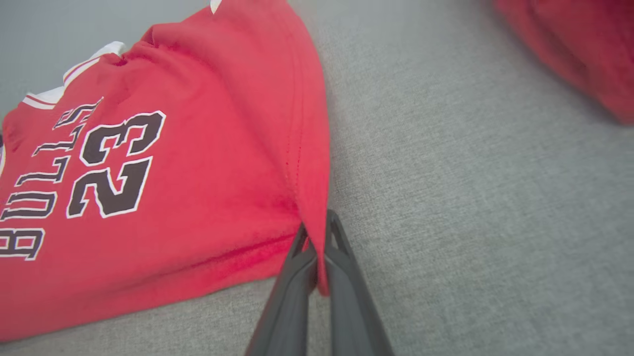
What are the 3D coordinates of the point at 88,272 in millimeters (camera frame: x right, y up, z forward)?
(-128, -41, 133)

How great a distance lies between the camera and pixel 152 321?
12.3 cm

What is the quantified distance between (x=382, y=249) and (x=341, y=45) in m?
0.14

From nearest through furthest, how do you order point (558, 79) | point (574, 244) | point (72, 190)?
point (574, 244) → point (558, 79) → point (72, 190)

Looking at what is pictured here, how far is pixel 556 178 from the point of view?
0.10 meters

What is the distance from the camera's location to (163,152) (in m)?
0.16

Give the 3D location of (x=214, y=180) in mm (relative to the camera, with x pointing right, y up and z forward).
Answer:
(-57, 10, 137)

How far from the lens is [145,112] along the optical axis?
0.19 metres

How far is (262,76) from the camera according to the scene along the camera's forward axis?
0.15 m

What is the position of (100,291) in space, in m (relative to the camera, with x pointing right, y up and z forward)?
(-0.117, -0.051, 0.129)

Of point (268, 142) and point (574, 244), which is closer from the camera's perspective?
point (574, 244)

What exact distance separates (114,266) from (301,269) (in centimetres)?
12.0

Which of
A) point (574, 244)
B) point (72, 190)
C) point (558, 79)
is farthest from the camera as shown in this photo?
point (72, 190)

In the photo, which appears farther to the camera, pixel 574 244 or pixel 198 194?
pixel 198 194

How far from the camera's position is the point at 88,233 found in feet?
0.48

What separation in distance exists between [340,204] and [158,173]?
119 millimetres

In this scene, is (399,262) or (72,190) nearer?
(399,262)

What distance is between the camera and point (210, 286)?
12.0 cm

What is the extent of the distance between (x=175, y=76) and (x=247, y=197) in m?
0.14

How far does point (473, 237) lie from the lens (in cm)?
9.7

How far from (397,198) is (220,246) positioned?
86 mm

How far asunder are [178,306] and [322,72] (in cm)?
15.2

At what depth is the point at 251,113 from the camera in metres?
0.14
